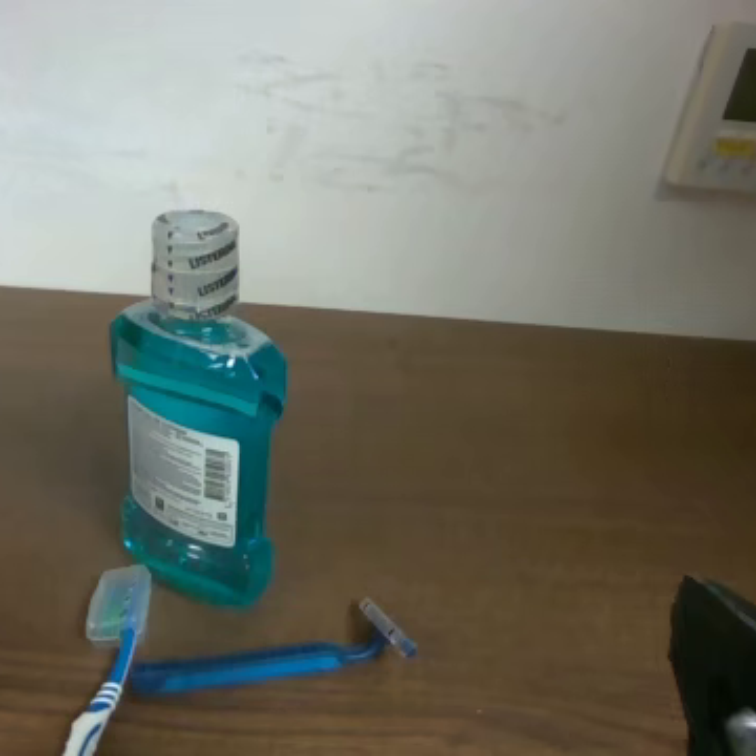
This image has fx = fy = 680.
Query: Are my finger tips less than 120 millimeters off from the mouthwash? Answer yes or no.
Result: no
Query: Are my finger tips less than 500 millimeters off from the toothbrush at <120, 601>? Answer yes or no.
Result: yes
Query: Are my finger tips less than 100 millimeters off from the blue razor at <246, 668>? Answer yes or no.
Result: no
